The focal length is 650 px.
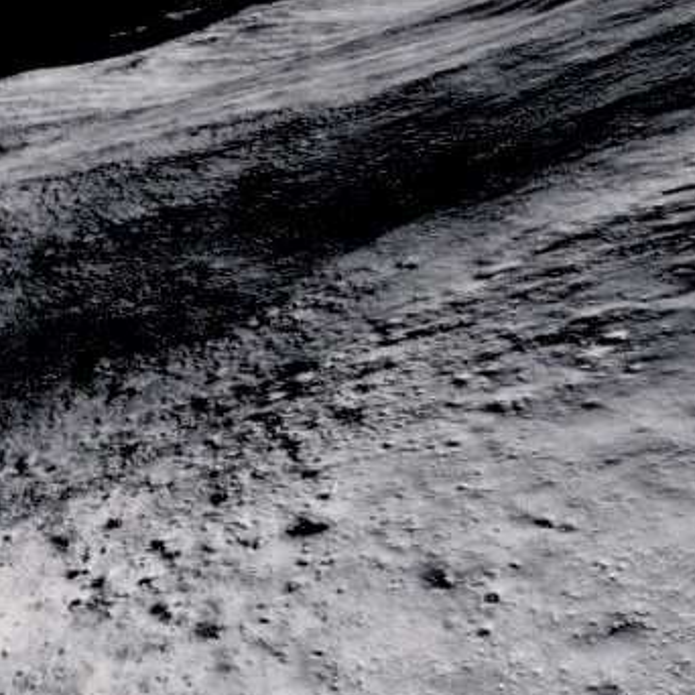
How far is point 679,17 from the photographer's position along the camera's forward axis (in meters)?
51.0

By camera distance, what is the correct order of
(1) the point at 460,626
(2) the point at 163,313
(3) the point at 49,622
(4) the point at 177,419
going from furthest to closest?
(2) the point at 163,313 > (4) the point at 177,419 > (3) the point at 49,622 > (1) the point at 460,626

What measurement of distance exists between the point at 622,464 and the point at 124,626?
1149 cm

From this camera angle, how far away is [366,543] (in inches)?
530

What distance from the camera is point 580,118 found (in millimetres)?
40476

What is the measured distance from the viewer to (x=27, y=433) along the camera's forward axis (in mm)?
40565

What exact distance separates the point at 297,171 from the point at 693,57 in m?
35.4

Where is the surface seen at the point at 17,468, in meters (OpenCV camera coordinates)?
(-16.79, 6.36, 36.29)

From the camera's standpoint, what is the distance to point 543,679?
323 inches

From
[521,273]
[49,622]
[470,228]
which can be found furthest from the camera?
[470,228]

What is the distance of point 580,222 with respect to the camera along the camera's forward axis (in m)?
26.8

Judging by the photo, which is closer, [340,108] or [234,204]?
[234,204]

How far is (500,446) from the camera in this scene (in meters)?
14.5

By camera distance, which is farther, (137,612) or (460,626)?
(137,612)

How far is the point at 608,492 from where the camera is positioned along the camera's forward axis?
36.4 ft

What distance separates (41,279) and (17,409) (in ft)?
75.4

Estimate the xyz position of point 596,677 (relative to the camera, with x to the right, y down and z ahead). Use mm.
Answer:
(3199, 4229, 7827)

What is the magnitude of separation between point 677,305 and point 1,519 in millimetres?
28276

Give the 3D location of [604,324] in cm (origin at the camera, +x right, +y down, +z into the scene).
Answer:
(733, -66, 1762)

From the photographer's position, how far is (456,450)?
1536 cm

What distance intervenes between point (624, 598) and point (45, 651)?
13513 millimetres

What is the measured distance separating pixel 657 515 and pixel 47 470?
101ft

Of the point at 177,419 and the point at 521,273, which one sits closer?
the point at 521,273
